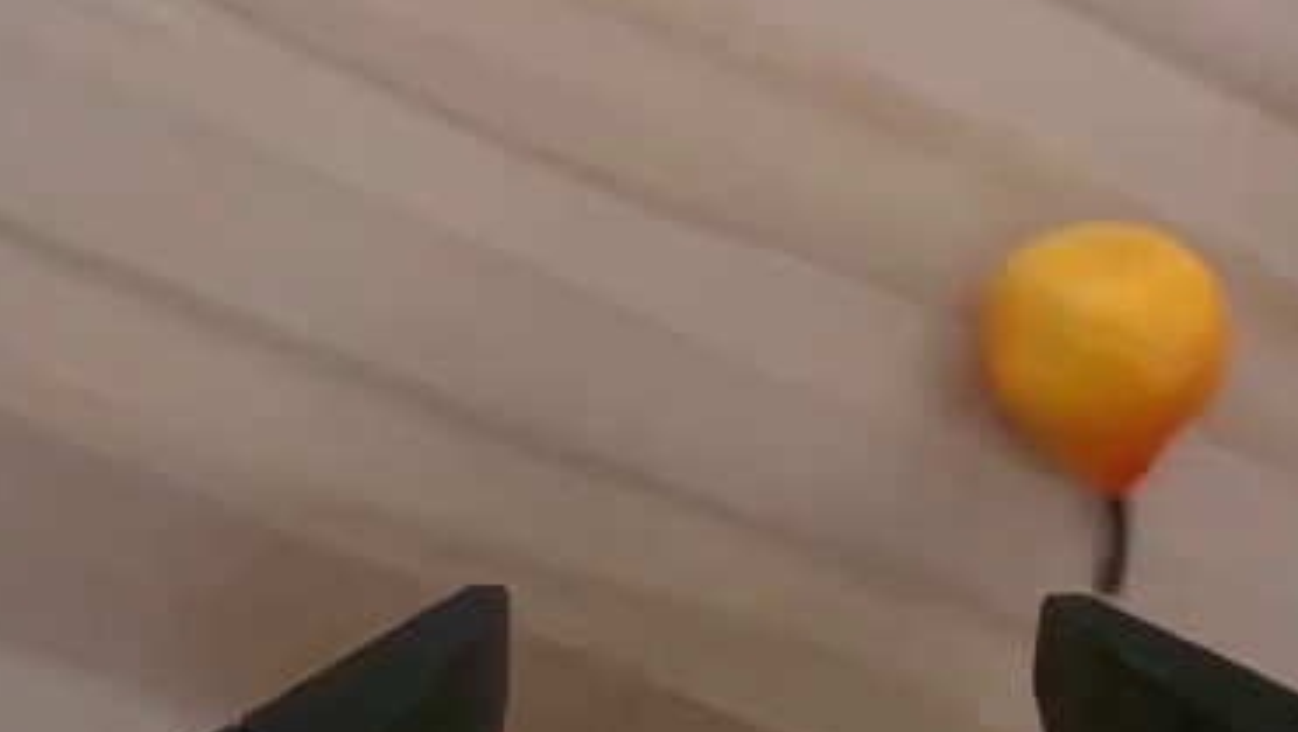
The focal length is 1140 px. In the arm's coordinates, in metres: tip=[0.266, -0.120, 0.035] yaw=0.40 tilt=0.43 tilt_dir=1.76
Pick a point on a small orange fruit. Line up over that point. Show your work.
Small orange fruit: at (1100, 355)
Spot straight below the gripper: (731, 591)
Offset right in the picture: about 0.045 m
Offset up in the picture: about 0.032 m
Picture right, in the arm's axes = (cos(yaw), sin(yaw)) = (cos(0.40), sin(0.40)) = (0.921, 0.389)
Picture up, in the arm's axes = (-sin(yaw), cos(yaw)) = (-0.389, 0.921)
Move = offset right * picture right + offset up * picture up = 0.045 * (0.921, 0.389) + 0.032 * (-0.389, 0.921) = (0.029, 0.047) m
Target = tip + move = (0.266, -0.120) + (0.029, 0.047) = (0.295, -0.073) m
Distance to move = sqrt(0.029^2 + 0.047^2) = 0.055 m
Lined up to begin with (within 0.02 m)? 0.055 >= 0.02, so no
